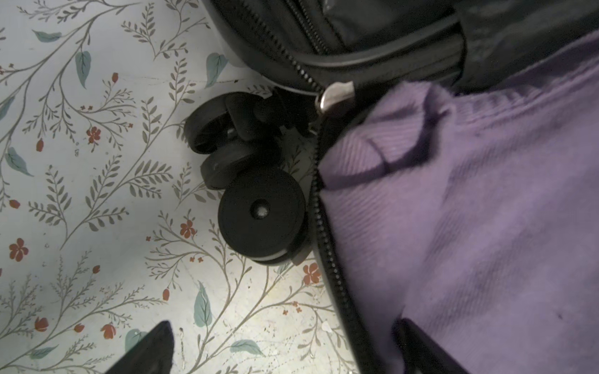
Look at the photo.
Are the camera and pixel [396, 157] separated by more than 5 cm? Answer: yes
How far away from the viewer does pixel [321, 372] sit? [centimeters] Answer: Seen from the camera, pixel [321, 372] lies at a depth of 18.1 cm.
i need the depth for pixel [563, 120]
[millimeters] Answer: The camera sees pixel [563, 120] at a depth of 104 mm.
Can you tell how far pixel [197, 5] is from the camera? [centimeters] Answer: Pixel [197, 5] has a depth from the camera of 21.6 cm.
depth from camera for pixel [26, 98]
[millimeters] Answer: Pixel [26, 98] sits 196 mm from the camera.
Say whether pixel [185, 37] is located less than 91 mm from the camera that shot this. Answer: no
